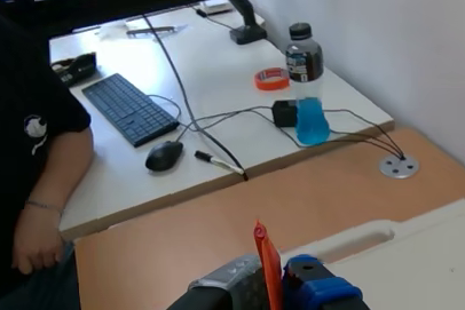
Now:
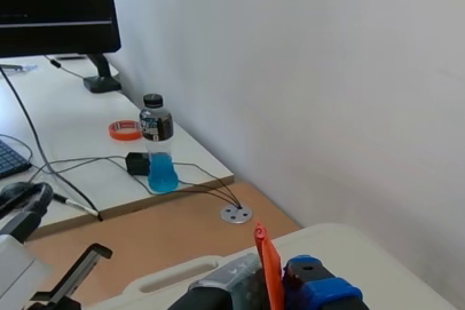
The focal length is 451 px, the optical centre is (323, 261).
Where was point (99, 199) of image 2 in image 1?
[244, 156]
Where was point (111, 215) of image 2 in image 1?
[257, 173]
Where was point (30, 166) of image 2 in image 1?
[178, 124]
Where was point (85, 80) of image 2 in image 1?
[231, 32]
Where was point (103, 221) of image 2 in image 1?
[249, 180]
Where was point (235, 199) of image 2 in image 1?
[397, 148]
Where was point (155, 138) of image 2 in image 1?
[303, 79]
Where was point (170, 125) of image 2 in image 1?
[319, 60]
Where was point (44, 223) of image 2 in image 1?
[188, 185]
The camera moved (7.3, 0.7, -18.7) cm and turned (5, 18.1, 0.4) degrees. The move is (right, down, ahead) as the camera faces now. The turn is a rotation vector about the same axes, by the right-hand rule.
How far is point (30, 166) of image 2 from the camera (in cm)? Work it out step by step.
Match in image 1: (178, 124)
Lens distortion: too large to triangulate
Depth by eye ≈ 107.5 cm
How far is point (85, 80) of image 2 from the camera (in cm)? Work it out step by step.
Match in image 1: (231, 32)
Lens distortion: small
Without the rotation = (231, 32) rotated by (-5, -18.1, -0.4) degrees = (73, 56)
Parallax in y = 56 − 80 = -24 px
Pixels from centre = 56 − 261 = -205 px
Depth = (focal length × move down − pixels from centre × move ahead) ÷ parallax = (451 × 0.7 − (-205) × (-18.7)) ÷ (-24) = (315.7 − 3833.5) ÷ (-24) = -3517.8 ÷ (-24) = 146.6 cm
